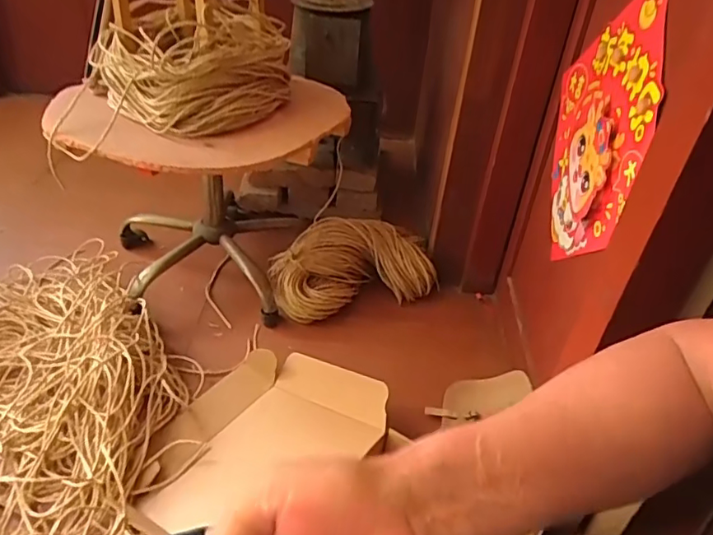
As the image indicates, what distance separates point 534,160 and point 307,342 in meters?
0.59

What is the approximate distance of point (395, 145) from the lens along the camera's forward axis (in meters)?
1.67

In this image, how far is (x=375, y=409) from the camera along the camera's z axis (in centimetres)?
90.4

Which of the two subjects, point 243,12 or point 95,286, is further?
point 95,286

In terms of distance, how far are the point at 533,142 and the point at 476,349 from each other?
43.0 cm

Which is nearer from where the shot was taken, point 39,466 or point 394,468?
point 394,468

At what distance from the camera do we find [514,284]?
46.72 inches

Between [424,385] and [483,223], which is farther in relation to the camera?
[483,223]

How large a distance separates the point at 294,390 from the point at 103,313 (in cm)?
36.1

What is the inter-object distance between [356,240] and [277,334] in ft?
0.86

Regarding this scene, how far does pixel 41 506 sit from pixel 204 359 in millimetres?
380

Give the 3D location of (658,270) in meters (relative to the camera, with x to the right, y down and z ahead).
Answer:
(0.298, 0.003, 0.549)

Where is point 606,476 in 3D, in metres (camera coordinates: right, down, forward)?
(0.146, 0.122, 0.325)

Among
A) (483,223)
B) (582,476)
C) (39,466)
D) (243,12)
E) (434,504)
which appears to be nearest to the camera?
(434,504)

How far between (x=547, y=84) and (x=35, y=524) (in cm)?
101.3

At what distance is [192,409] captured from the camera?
38.11 inches

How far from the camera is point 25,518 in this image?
0.78 m

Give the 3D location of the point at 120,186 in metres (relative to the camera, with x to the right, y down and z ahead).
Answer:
(-0.541, -0.186, 1.274)

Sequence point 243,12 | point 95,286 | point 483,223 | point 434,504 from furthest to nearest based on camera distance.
point 483,223, point 95,286, point 243,12, point 434,504

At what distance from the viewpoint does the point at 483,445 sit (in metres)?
0.31

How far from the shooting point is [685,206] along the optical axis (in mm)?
502

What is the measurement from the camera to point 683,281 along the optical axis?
1.853 feet

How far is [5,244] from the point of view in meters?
1.48
